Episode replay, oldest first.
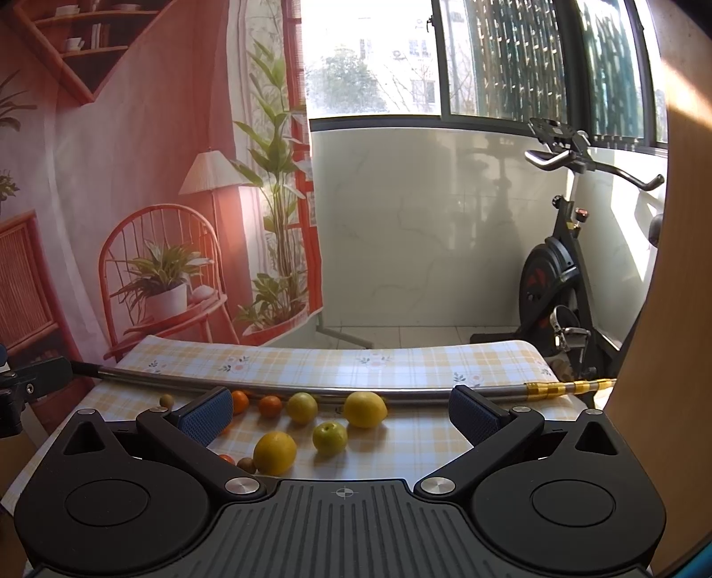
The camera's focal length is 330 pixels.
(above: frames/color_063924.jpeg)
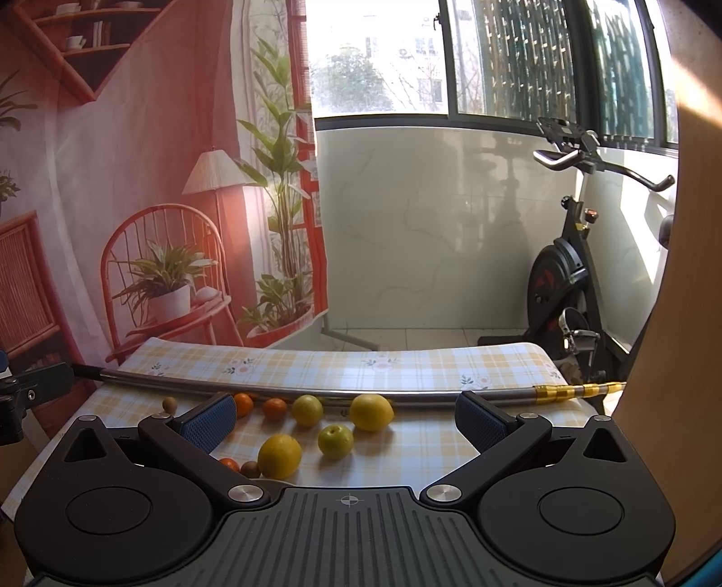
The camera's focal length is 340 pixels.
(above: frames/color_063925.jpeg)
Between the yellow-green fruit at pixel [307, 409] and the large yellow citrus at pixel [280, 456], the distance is 0.100 m.
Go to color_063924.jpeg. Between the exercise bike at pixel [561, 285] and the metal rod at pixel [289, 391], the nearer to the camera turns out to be the metal rod.
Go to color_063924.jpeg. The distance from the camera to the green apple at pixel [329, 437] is 0.415 m.
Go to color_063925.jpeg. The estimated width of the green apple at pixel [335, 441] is 0.047 m.
